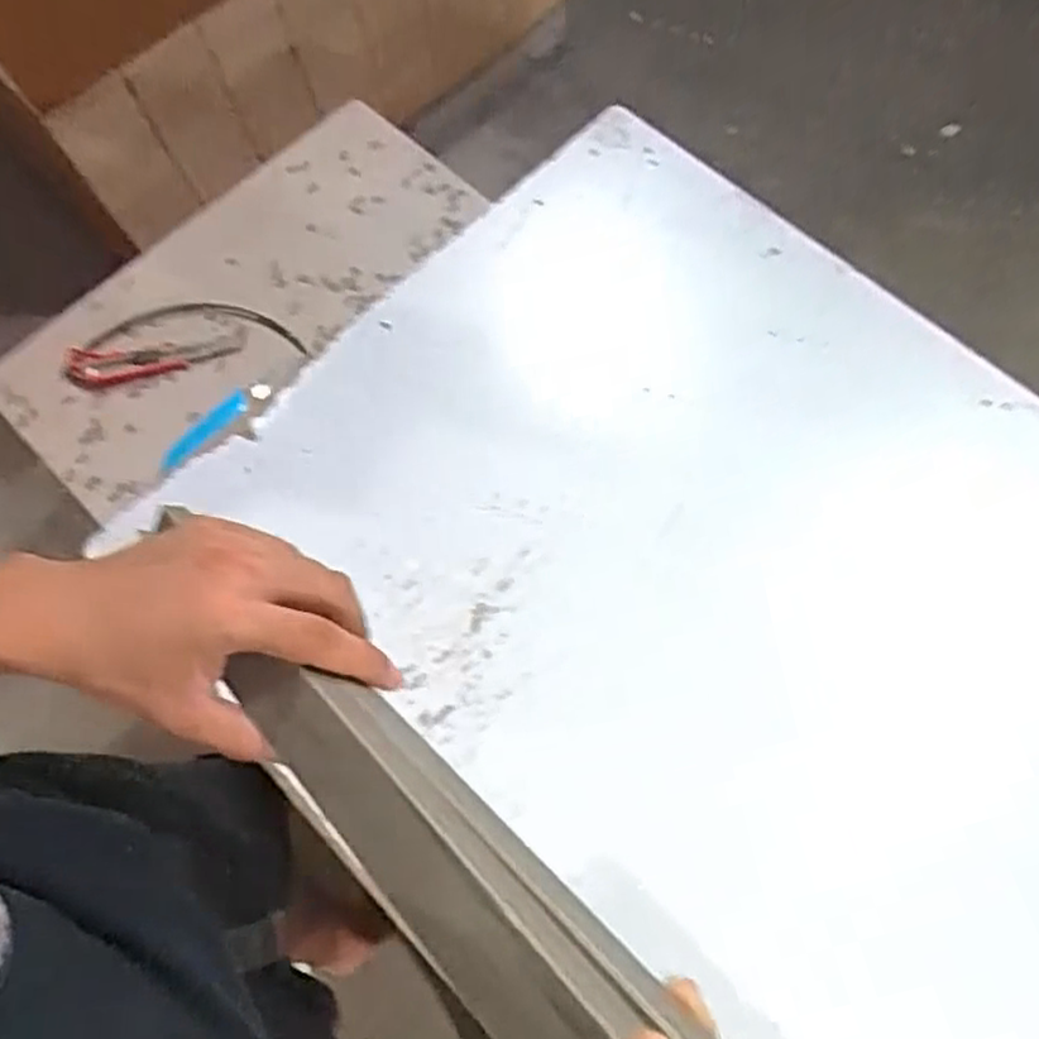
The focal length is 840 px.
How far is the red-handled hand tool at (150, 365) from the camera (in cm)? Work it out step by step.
Edge pixels: (64, 363), (237, 351)
True size parallel to the image plane ≈ 19.6 cm
Apparent size = √((237 − 64)² + (363 − 351)²) = 173 px
Distance = focal length × true size / apparent size = 840 × 19.6 / 173 = 95.2 cm
